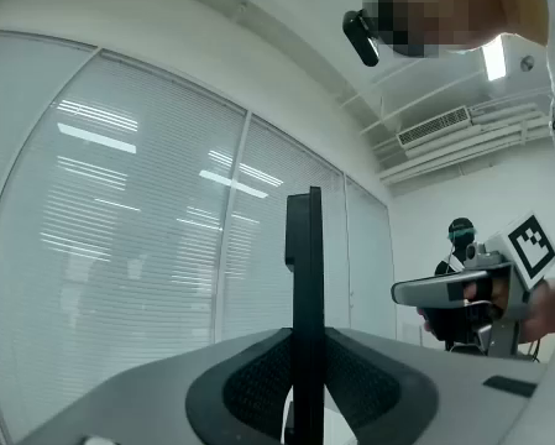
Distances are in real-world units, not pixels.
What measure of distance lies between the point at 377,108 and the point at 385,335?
2758 millimetres

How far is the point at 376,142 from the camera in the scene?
2.566 meters

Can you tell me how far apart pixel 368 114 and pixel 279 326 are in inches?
110.93

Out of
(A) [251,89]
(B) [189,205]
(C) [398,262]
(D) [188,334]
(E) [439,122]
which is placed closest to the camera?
(D) [188,334]

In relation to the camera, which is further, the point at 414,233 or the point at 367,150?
the point at 367,150

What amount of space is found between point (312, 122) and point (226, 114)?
2.932 feet

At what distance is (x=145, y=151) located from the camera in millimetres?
789

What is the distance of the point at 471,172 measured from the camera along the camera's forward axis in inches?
68.11

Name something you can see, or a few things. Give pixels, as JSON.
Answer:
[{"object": "handset", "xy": [304, 344]}]

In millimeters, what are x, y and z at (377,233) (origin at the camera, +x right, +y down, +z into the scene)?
(1164, 111, 1979)

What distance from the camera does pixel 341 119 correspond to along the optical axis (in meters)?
2.137

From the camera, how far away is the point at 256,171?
117.4 cm

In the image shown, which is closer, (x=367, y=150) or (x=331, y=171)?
(x=331, y=171)

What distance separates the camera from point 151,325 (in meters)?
0.635

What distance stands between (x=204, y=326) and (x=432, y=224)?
2.729 meters

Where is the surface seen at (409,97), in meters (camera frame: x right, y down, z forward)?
(1.625, -1.666, 1.812)

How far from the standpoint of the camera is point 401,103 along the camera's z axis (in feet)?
6.301

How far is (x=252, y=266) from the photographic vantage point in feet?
3.237
